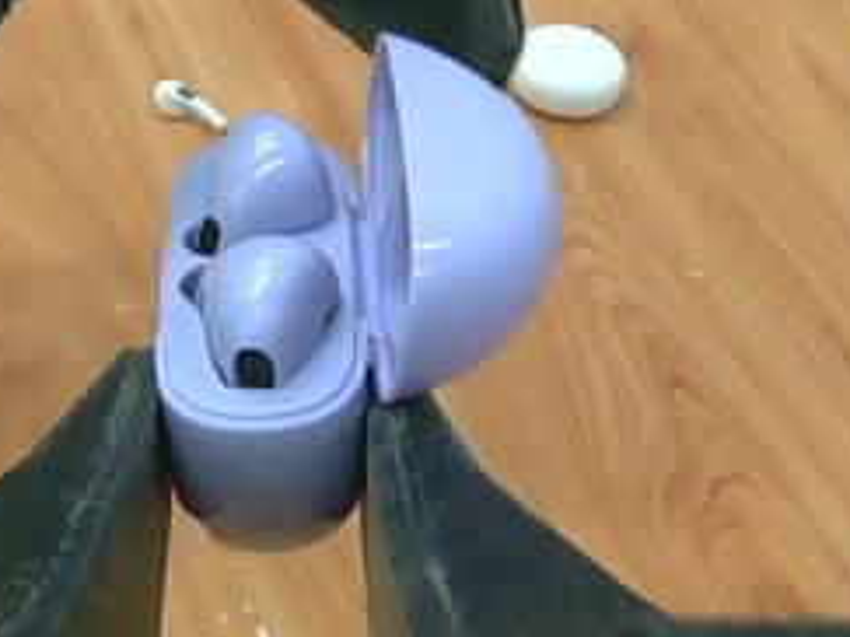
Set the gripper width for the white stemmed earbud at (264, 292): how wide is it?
~0.5in
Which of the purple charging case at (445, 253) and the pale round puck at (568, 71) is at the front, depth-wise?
the purple charging case
